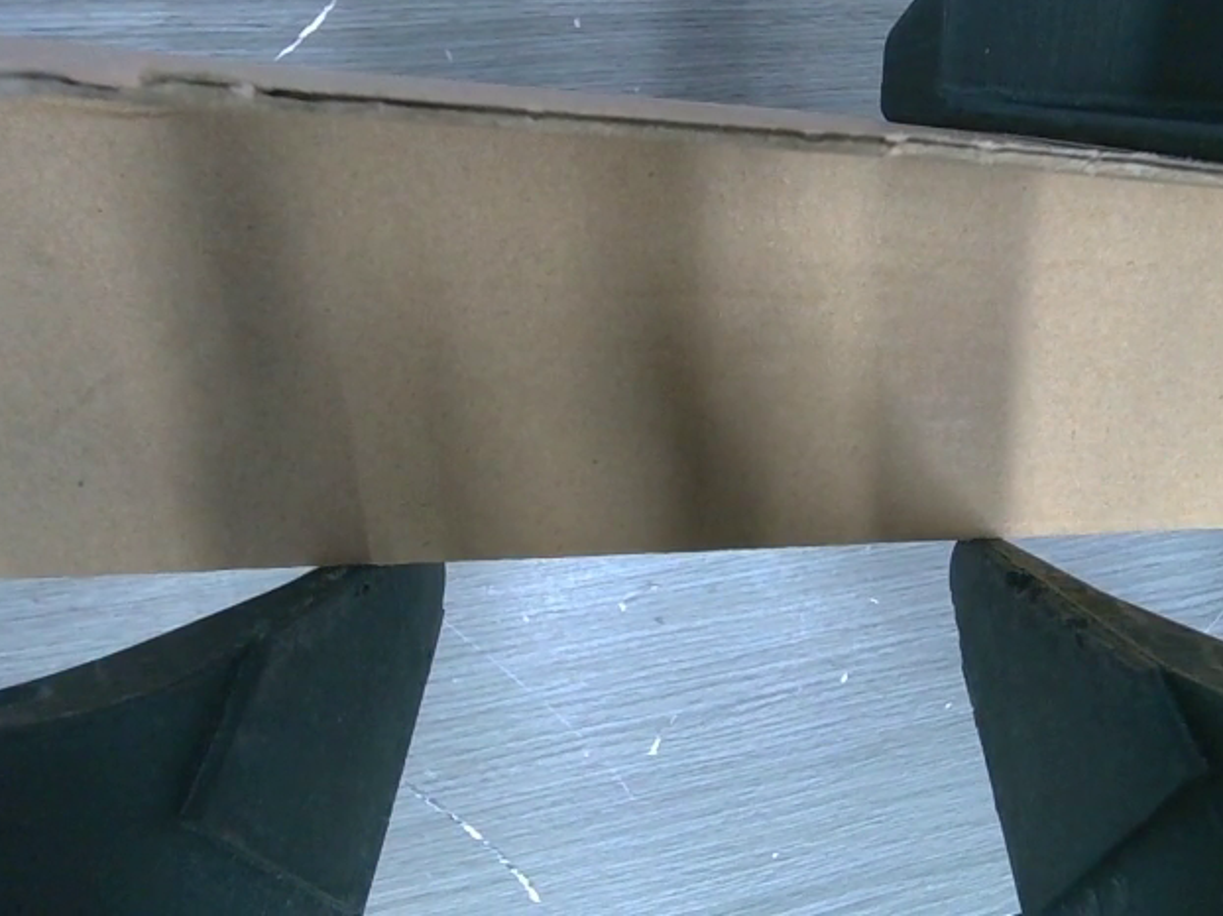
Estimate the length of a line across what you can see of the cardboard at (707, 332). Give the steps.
Physical size ≈ 6.0 cm
Opposite edges: (707, 107), (707, 547)
Size in pixels = 547 - 107 = 440 px
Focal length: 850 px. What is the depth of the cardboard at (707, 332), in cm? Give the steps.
Distance from the camera = focal length · physical size / size in pixels = 850 · 6.0 / 440 = 11.6 cm
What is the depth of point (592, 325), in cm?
11.2
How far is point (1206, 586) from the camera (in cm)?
37.5
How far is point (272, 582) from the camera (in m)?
0.28
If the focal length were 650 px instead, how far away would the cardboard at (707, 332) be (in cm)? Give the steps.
Distance from the camera = focal length · physical size / size in pixels = 650 · 6.0 / 440 = 8.9 cm
